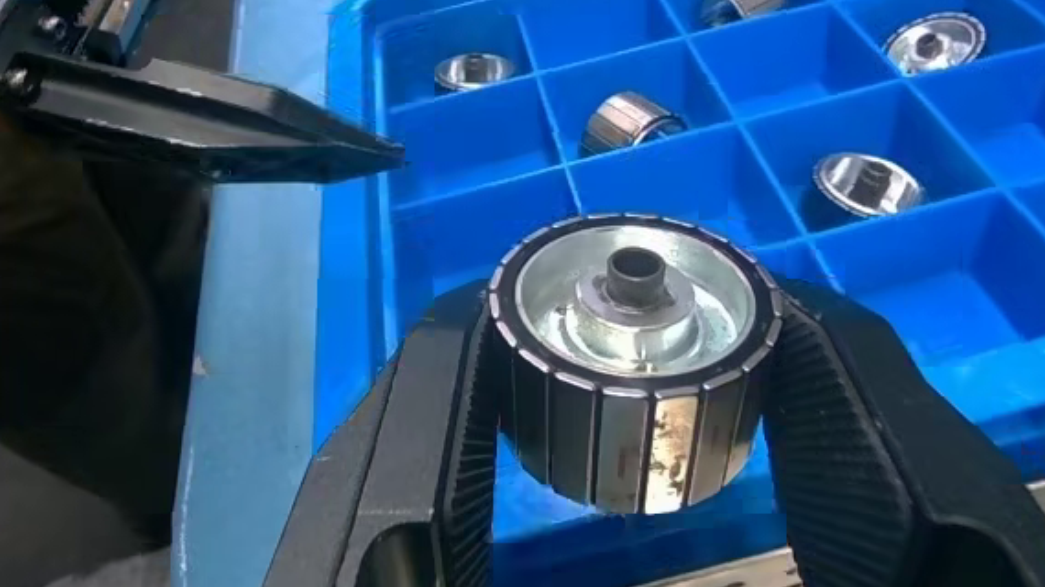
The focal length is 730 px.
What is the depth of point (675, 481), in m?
0.08
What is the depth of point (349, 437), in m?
0.07
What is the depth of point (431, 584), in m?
0.06
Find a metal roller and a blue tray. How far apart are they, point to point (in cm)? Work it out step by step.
Metal roller: at (635, 325), depth ≈ 8.1 cm
Blue tray: at (1018, 138), depth ≈ 23.9 cm
Offset in the image plane ≈ 15.5 cm
Depth offset = 23.9 - 8.1 = 15.8 cm
Distance = √(offset in the image plane² + depth offset²) = √(15.5² + 15.8²) = 22.1 cm
